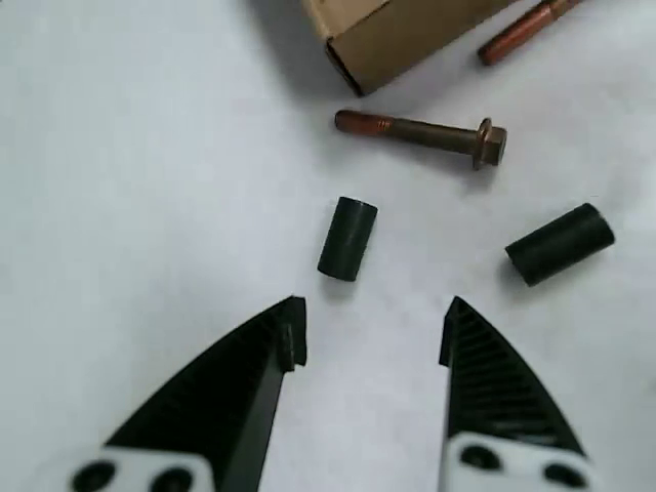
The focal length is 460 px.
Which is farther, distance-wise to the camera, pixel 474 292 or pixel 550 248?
pixel 474 292

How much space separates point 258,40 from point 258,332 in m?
0.18

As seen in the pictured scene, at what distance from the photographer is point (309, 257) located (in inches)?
8.60

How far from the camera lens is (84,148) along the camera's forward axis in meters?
0.27

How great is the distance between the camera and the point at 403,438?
196mm

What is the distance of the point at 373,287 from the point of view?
8.15 inches

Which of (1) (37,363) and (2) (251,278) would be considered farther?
(1) (37,363)

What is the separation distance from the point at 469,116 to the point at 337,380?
0.428ft

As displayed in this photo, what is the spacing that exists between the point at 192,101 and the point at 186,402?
19.8cm

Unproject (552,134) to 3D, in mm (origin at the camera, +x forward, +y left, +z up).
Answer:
(190, -91, 45)

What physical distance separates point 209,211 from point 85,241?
3.23 inches

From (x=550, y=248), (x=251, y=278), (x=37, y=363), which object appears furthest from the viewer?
(x=37, y=363)

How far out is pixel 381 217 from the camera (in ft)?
0.69

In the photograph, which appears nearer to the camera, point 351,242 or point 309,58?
point 351,242

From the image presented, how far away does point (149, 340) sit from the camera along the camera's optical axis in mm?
243

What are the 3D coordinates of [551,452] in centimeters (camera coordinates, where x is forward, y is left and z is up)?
(7.7, -3.7, -3.4)

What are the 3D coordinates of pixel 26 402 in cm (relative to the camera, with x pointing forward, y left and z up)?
(26.6, 17.5, -9.0)

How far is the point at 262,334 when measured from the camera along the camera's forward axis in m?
0.12

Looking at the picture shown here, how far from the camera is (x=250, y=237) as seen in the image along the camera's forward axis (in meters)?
0.23

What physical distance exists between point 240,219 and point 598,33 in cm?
17.7

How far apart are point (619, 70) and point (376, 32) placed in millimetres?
99

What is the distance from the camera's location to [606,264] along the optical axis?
17.8 cm

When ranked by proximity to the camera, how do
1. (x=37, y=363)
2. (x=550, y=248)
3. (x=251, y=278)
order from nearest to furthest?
(x=550, y=248) < (x=251, y=278) < (x=37, y=363)
